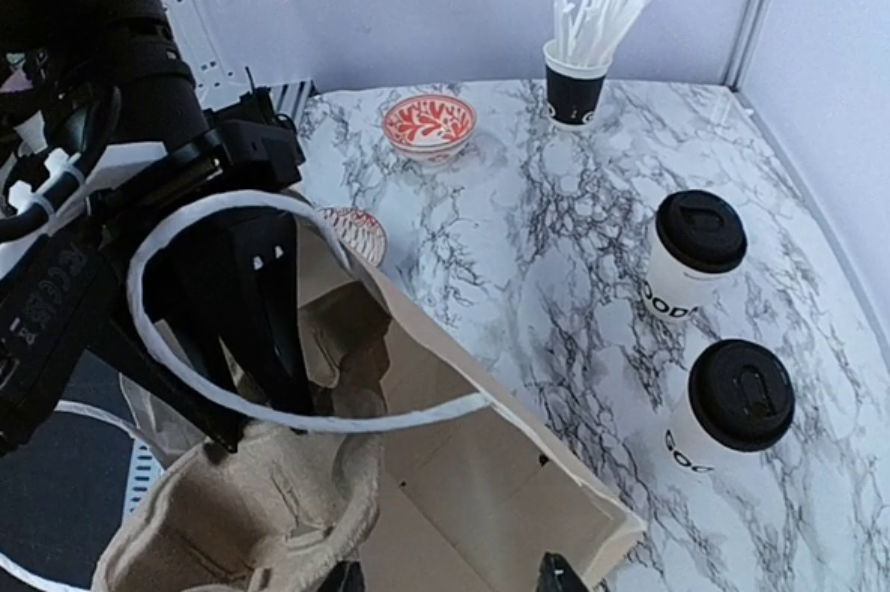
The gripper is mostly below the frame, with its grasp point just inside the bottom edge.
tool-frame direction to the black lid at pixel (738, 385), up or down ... Down
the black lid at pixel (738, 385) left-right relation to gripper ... Right
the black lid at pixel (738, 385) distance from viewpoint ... 32.6 cm
